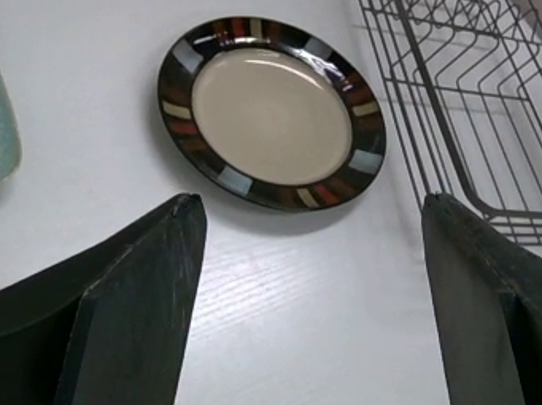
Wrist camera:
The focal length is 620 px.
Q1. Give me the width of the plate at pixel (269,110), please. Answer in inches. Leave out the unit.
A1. 8.5

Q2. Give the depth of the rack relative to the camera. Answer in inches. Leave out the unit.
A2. 28.8

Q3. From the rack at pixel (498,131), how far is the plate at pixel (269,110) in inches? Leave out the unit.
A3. 11.6

